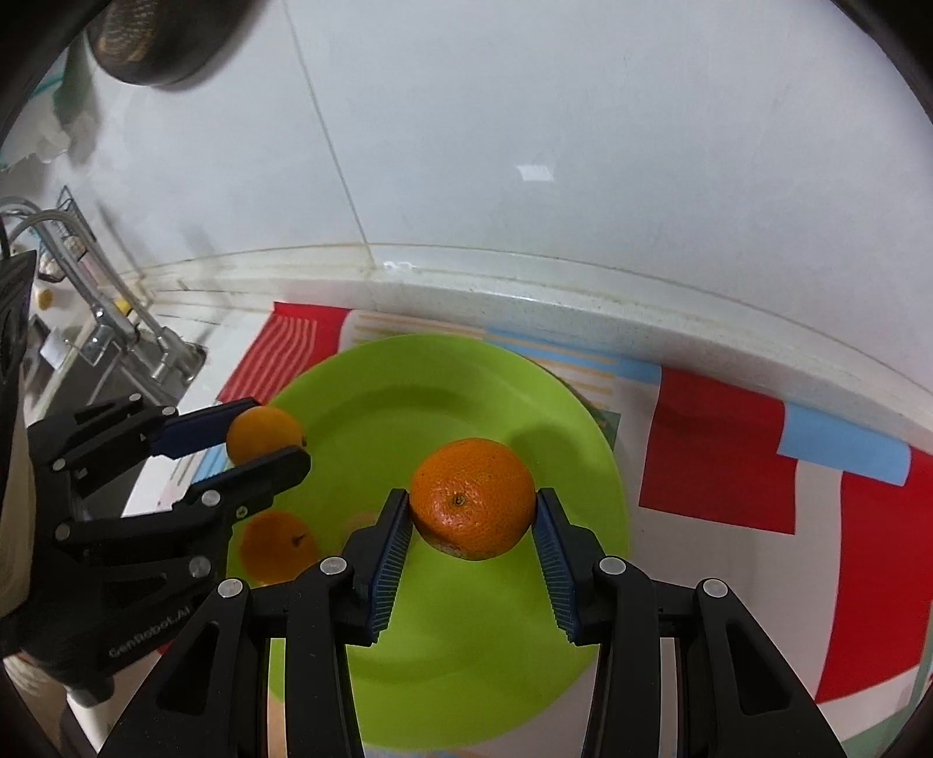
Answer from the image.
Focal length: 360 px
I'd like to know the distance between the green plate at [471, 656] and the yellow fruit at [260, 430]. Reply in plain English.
That's roughly 130 mm.
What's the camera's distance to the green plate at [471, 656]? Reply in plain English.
Close to 123 mm.
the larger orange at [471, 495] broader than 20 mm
Yes.
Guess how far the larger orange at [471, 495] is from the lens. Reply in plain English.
About 96 mm.
